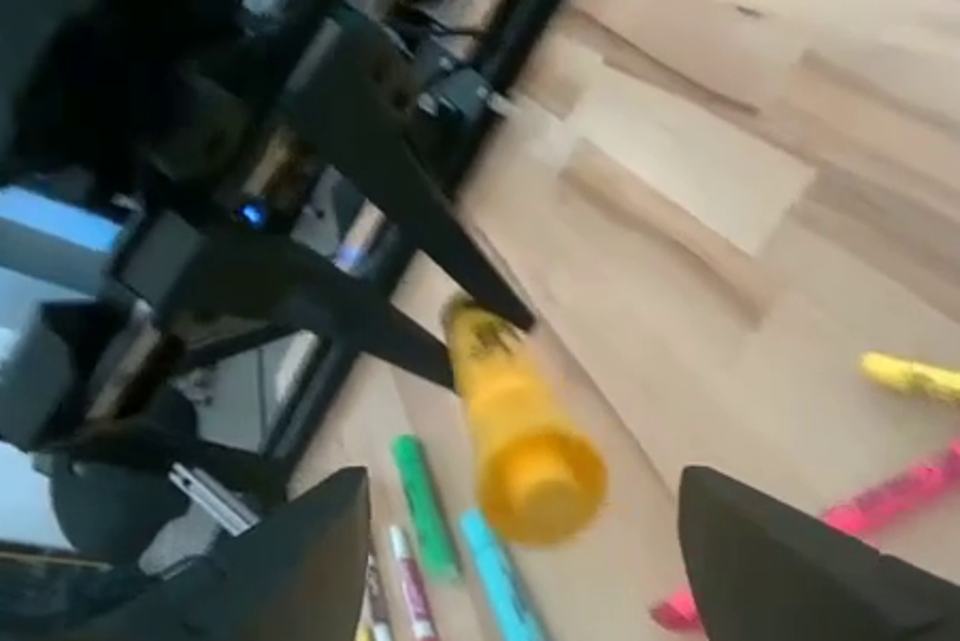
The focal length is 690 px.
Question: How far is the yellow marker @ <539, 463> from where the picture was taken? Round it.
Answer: 4 inches.

